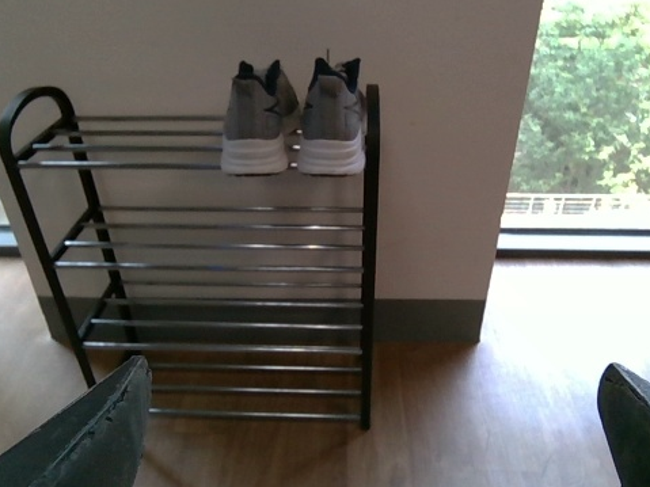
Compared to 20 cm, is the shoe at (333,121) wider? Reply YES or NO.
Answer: NO
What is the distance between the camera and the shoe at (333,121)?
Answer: 25.7 in from the camera.
